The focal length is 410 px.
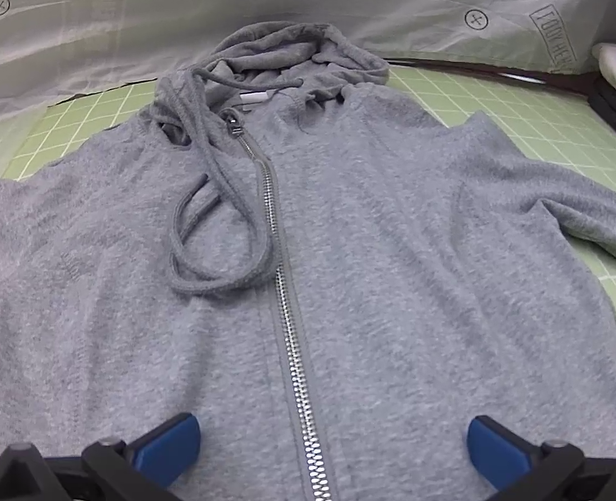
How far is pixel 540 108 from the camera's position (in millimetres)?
437

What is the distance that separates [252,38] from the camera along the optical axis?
42.8cm

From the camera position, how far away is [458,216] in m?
0.232

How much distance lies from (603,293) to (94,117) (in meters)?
0.455

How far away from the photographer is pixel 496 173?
0.904 feet

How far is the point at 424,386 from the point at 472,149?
19.2cm

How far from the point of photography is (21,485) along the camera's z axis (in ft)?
0.210

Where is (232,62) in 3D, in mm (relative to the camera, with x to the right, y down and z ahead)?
(-77, -190, 382)

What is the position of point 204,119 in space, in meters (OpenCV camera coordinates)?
(-0.074, -0.095, 0.282)

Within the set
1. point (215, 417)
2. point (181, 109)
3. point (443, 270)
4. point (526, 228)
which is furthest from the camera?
point (181, 109)

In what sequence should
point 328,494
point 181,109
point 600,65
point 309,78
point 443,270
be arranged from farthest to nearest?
point 600,65, point 309,78, point 181,109, point 443,270, point 328,494

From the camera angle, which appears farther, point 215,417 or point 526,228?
point 526,228

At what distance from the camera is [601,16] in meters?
0.397

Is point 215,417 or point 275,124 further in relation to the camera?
point 275,124

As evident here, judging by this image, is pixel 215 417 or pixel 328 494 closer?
pixel 328 494

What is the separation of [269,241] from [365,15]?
396 mm

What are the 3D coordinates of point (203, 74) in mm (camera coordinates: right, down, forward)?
(-82, -139, 297)

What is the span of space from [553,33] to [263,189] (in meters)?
0.464

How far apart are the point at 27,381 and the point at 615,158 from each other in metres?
0.538

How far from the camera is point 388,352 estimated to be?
161 millimetres

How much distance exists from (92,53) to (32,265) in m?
0.352

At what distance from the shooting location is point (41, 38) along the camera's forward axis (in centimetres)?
37.6

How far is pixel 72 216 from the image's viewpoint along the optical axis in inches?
9.13
